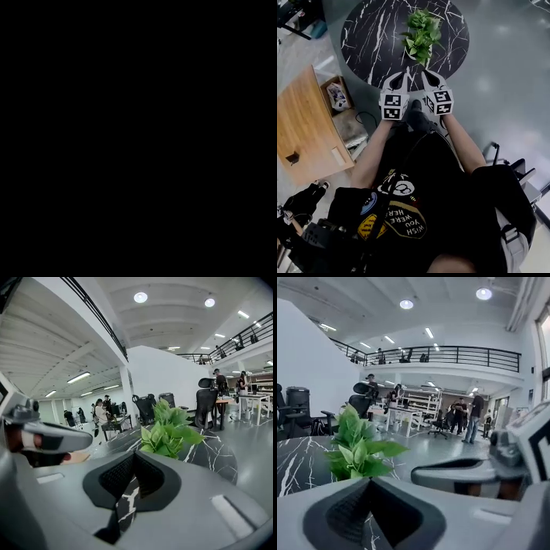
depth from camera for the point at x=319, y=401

8.9 ft

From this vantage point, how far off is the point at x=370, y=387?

4.7 ft

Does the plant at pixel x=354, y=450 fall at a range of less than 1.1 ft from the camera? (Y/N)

Y

